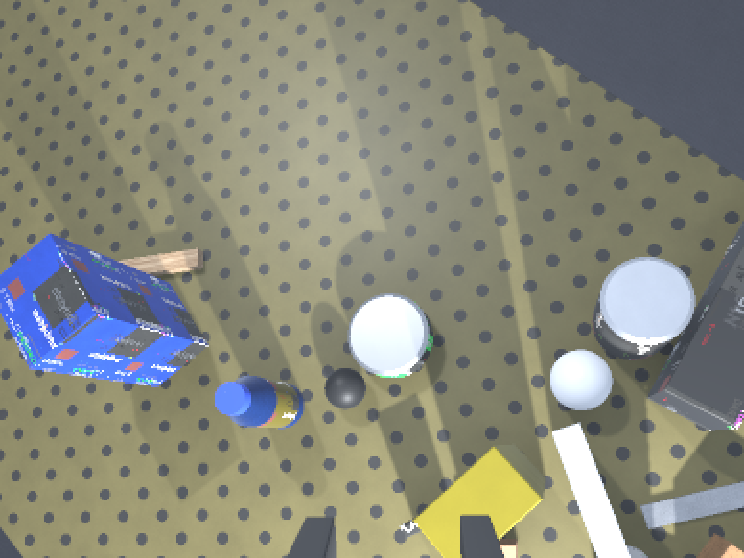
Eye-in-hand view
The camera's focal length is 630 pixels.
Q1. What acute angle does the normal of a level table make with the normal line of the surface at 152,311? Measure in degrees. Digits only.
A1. 90

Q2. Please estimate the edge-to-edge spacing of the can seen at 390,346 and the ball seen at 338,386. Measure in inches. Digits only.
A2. 0.3

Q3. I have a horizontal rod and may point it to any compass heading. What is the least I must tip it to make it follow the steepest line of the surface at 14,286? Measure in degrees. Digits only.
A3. 0

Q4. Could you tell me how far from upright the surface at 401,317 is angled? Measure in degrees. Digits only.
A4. 90

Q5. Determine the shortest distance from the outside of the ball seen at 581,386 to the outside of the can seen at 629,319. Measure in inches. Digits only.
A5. 0.5

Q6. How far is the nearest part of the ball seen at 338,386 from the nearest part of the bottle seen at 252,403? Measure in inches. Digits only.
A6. 1.3

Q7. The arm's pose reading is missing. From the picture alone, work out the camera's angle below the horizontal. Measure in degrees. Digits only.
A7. 69

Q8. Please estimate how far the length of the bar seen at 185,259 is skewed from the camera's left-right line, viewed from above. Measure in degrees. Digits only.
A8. 4

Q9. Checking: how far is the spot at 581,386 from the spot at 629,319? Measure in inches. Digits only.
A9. 3.3

